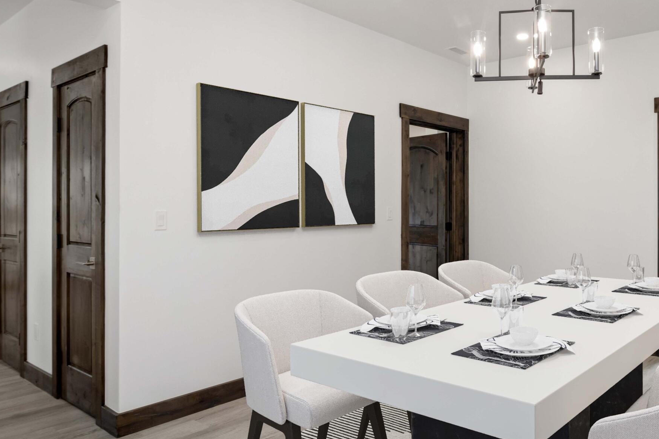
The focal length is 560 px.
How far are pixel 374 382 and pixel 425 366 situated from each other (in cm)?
15

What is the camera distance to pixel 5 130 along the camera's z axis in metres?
4.60

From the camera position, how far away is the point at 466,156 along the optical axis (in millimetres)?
5255

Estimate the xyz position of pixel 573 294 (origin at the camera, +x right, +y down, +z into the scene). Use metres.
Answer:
(1.19, 0.37, 2.57)

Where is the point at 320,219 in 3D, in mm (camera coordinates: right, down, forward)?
(-43, -2, 4000)

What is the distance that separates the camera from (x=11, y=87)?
4.41 metres

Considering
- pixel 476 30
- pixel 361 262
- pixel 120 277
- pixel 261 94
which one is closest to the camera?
pixel 476 30

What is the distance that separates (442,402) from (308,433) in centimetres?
186

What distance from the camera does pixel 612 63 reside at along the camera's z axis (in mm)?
4277

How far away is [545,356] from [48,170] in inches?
136

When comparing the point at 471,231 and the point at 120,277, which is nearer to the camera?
the point at 120,277

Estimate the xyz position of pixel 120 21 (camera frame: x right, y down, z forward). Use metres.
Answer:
(-1.05, -1.02, 3.09)

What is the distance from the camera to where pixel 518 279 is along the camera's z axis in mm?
2305

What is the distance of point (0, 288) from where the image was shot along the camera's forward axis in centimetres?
472

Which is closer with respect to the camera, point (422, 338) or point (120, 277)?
point (422, 338)

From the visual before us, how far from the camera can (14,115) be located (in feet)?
14.4

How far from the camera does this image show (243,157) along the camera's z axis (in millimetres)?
3558

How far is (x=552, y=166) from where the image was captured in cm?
467

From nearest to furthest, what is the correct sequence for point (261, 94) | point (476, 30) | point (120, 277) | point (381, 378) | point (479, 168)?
point (381, 378) → point (476, 30) → point (120, 277) → point (261, 94) → point (479, 168)

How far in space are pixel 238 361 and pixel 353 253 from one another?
117cm

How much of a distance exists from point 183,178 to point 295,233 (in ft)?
2.89

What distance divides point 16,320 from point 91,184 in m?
1.69
